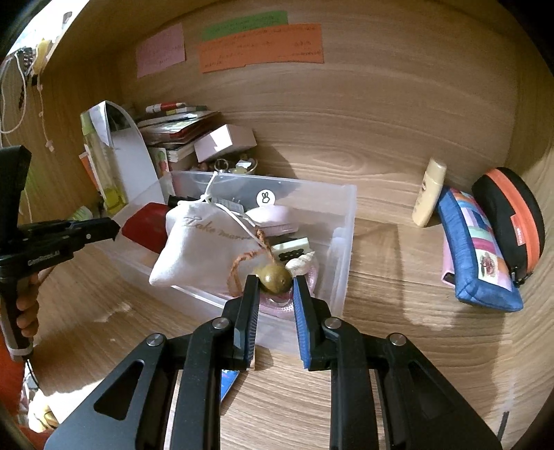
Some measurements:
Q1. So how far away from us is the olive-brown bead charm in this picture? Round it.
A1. Roughly 11 cm

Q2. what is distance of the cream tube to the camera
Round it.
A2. Roughly 23 cm

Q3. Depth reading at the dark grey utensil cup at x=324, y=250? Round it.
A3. I can't answer that: there isn't a dark grey utensil cup in the photo.

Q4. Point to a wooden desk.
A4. x=399, y=276

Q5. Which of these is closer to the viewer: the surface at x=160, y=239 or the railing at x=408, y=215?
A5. I can't tell, because I don't see any railing.

